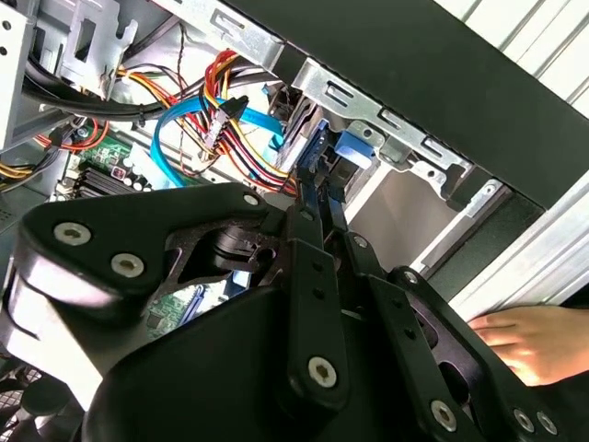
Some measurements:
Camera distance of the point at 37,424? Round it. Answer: roughly 32 centimeters
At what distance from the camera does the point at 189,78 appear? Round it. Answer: roughly 29 centimeters
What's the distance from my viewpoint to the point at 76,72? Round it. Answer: roughly 24 centimeters
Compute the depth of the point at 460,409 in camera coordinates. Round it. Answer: roughly 7 centimeters
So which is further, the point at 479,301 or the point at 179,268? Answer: the point at 479,301
